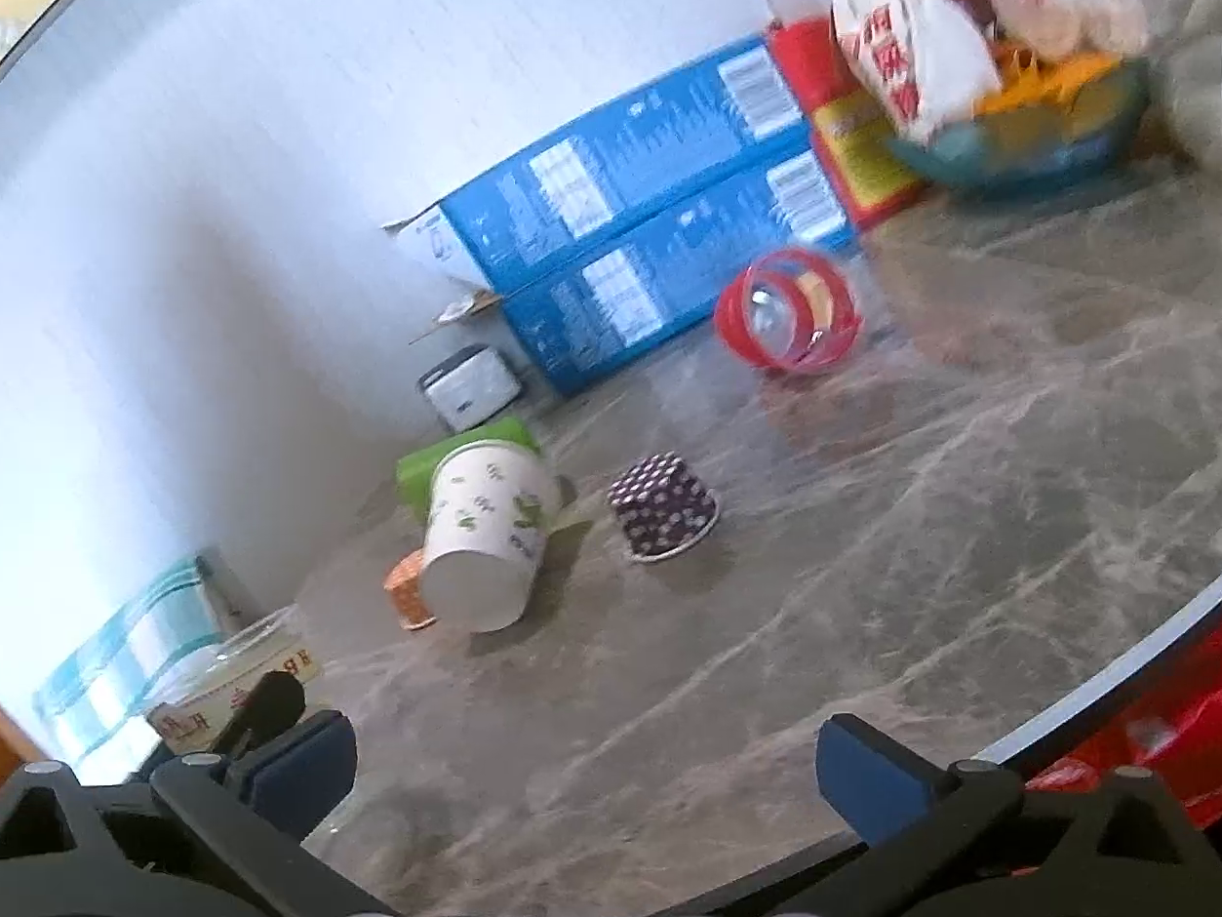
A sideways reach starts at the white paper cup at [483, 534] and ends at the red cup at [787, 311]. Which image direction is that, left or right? Right.
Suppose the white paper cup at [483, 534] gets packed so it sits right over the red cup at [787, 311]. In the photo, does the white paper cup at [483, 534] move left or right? Right.
